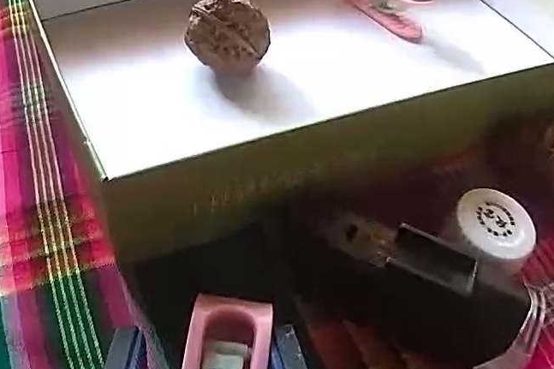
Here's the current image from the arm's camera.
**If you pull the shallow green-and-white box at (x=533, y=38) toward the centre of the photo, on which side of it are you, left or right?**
Left.

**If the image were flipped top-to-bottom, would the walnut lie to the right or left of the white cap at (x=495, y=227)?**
Left.

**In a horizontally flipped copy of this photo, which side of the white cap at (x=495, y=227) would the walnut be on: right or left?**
Right.

